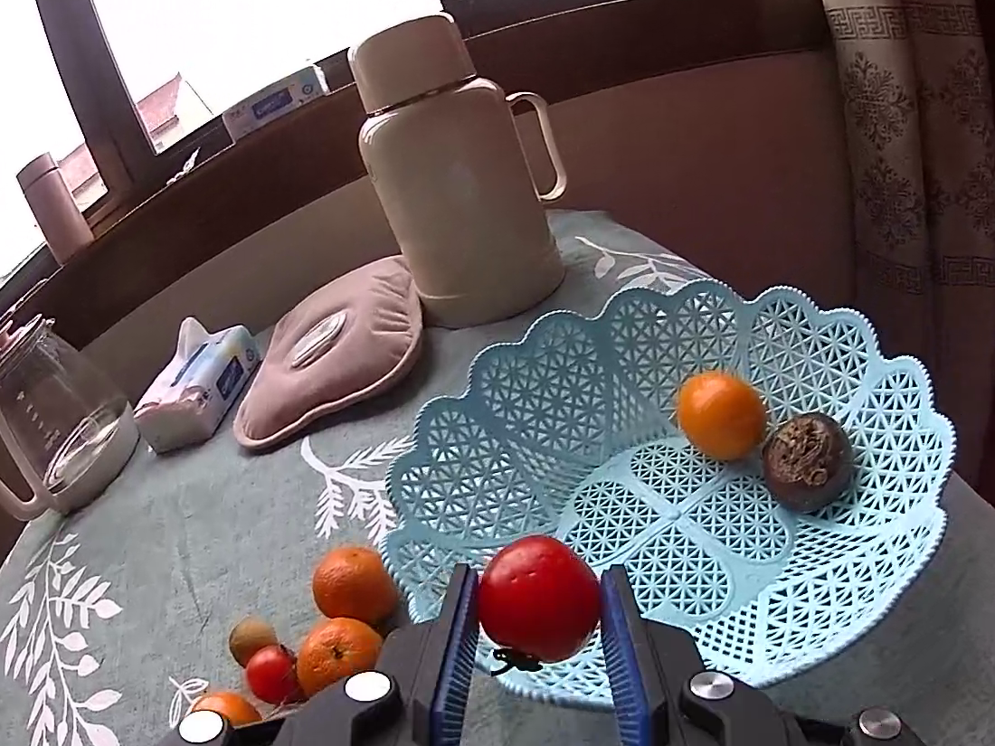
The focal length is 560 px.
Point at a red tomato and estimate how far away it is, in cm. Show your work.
Position in the image: (539, 609)
Edges: (529, 535), (546, 663)
Apparent size = sqrt((546 - 529)^2 + (663 - 535)^2) = 129 px
Physical size: about 2.8 cm
Depth = focal length * physical size / apparent size = 560 * 2.8 / 129 = 12.2 cm
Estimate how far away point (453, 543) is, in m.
0.222
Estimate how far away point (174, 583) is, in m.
0.305
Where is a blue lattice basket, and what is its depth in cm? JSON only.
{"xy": [858, 629], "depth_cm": 11.6}
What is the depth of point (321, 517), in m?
0.307
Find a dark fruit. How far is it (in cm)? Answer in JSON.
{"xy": [806, 459], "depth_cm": 19.8}
